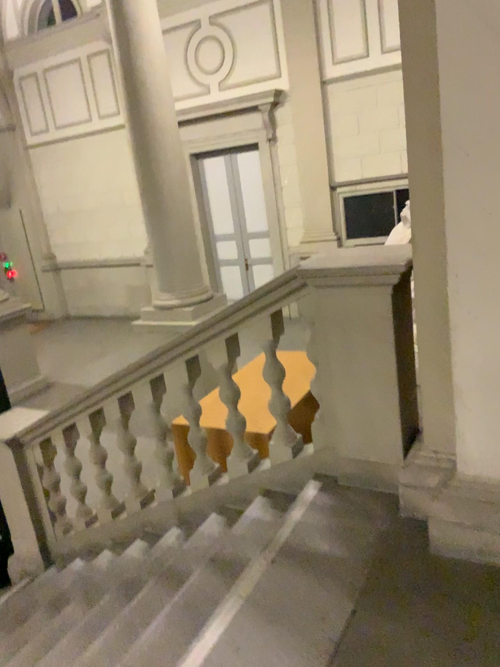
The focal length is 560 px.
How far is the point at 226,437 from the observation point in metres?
3.73

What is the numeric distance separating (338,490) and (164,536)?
1.21 meters

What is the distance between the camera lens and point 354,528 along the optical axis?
7.32 feet

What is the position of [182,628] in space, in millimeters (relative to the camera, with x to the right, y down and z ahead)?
(-246, 1117, 2059)

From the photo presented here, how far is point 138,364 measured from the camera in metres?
3.02

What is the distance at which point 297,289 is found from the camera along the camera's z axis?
94.8 inches

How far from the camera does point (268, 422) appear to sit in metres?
3.87

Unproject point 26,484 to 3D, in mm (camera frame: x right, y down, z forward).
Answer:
(-1552, 1103, 3873)

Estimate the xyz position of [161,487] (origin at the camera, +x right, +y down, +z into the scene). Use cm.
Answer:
(-56, 103, 356)

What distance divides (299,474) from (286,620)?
0.93 metres

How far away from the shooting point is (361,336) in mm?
2281

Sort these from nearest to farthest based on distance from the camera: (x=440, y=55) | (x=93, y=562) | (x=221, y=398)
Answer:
(x=440, y=55)
(x=221, y=398)
(x=93, y=562)

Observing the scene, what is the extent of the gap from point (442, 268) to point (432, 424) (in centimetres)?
61

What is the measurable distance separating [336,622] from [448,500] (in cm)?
59

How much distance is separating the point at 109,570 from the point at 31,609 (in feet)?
1.73

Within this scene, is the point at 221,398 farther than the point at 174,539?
No

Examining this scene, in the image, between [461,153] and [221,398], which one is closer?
[461,153]

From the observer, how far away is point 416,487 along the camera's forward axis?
7.18ft

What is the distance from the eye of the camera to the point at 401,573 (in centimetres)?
197

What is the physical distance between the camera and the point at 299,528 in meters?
2.29

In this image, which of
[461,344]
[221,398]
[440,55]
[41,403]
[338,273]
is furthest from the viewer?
[41,403]

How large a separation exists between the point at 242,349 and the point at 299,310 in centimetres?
41

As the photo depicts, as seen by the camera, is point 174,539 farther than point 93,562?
No
